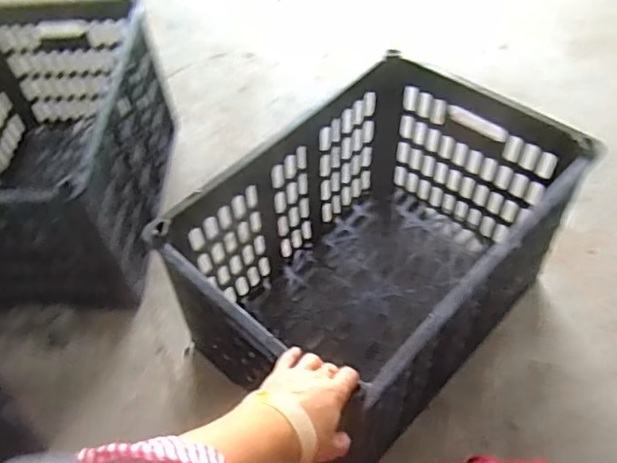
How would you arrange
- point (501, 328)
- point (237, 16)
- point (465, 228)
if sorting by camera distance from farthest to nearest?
point (237, 16) > point (465, 228) > point (501, 328)

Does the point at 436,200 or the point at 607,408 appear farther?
the point at 436,200

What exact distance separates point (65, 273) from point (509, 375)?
70.0cm

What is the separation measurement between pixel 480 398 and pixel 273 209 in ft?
1.361

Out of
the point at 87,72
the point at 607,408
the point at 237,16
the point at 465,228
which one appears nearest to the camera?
the point at 607,408

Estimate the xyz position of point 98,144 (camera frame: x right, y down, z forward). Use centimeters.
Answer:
(-30.0, -12.3, 80.5)

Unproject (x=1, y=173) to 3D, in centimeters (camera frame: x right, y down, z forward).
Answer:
(-61.9, -11.5, 112.9)

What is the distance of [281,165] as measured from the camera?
814mm

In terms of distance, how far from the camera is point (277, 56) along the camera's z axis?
54.38 inches

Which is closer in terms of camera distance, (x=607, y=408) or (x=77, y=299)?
(x=607, y=408)

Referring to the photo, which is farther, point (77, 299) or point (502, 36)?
point (502, 36)

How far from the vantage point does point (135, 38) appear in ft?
3.186

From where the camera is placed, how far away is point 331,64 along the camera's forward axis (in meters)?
1.340

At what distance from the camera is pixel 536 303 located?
36.38 inches

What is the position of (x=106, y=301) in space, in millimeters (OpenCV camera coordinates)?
(-342, 118, 943)

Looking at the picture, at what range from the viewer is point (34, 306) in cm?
95.4

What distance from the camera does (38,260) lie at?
851mm

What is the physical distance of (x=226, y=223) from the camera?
791 millimetres

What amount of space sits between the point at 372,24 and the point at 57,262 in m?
0.923

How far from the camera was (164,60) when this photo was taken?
1375mm

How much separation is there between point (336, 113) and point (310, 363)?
1.443 feet

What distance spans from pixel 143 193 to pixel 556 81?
901 mm

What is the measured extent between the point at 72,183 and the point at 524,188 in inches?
24.97
